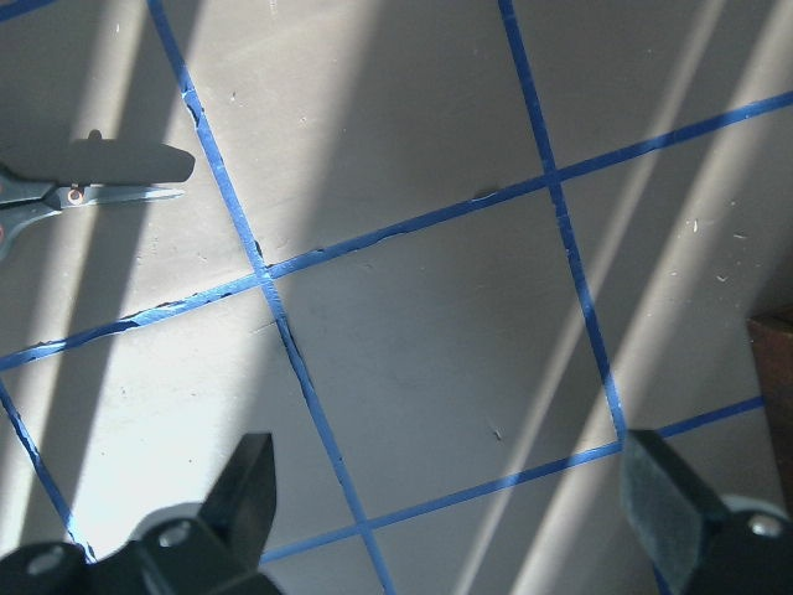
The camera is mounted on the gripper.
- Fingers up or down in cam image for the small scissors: up
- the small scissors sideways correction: left by 29.7 centimeters
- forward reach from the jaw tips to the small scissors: 27.7 centimeters
